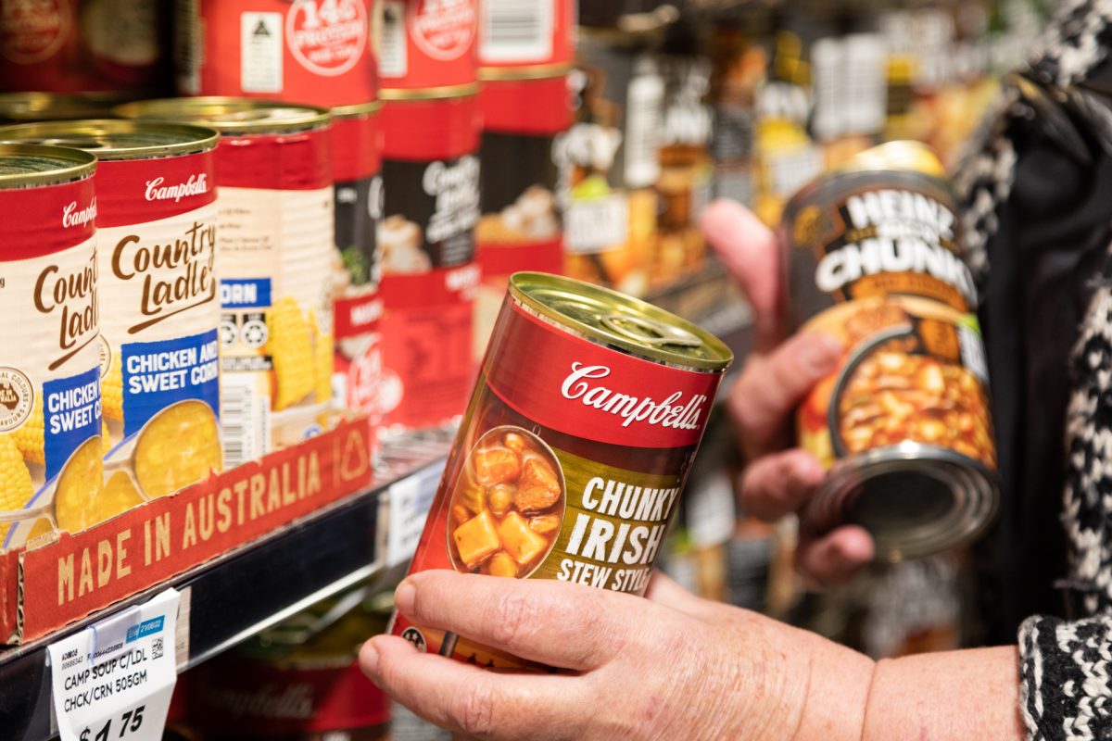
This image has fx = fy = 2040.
The can lid near (621,321) vs the can of vegetables in background near (893,356), which is nearer the lens?
the can lid
Out of the can lid near (621,321) and the can of vegetables in background near (893,356), which has the greater longest dimension?
the can of vegetables in background
gripper aperture needed for the can of vegetables in background near (893,356)?
6.5 cm
